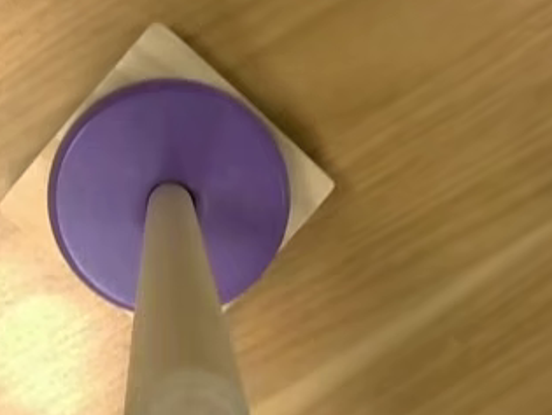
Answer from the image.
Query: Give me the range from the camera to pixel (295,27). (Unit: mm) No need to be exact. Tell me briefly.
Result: The z-distance from the camera to pixel (295,27) is 251 mm.
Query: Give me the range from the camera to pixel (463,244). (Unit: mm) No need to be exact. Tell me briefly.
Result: The z-distance from the camera to pixel (463,244) is 278 mm.
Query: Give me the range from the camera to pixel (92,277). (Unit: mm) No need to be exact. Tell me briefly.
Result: The z-distance from the camera to pixel (92,277) is 212 mm.
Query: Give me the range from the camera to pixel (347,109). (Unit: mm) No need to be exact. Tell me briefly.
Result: The z-distance from the camera to pixel (347,109) is 260 mm.
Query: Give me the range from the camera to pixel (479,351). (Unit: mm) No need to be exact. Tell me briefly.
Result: The z-distance from the camera to pixel (479,351) is 288 mm.
